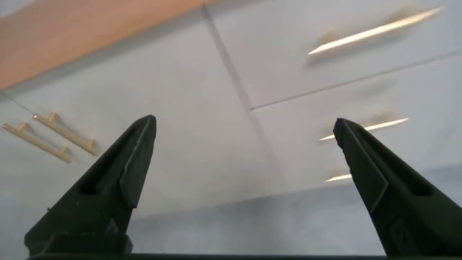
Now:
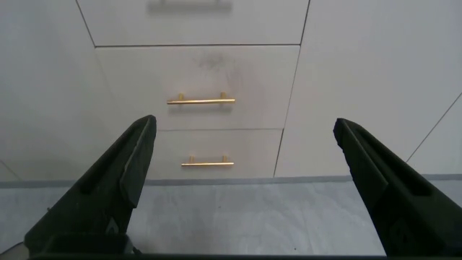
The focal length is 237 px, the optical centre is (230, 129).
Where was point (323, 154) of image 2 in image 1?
out of view
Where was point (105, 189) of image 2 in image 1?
on the gripper
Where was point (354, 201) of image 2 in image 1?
out of view
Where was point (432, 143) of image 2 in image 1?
out of view
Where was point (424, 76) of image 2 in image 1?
out of view
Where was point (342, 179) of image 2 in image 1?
out of view
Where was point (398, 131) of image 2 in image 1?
out of view
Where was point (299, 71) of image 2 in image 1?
out of view
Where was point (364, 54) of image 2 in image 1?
out of view
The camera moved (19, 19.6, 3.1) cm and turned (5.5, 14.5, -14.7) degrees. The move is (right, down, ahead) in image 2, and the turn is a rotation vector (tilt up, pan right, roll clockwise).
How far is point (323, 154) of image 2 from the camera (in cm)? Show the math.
In image 1: out of view, so can't triangulate
Estimated depth ~ 68.8 cm
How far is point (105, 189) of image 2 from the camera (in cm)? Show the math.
In image 1: it moves with the camera, so can't triangulate
Estimated depth ~ 9.2 cm
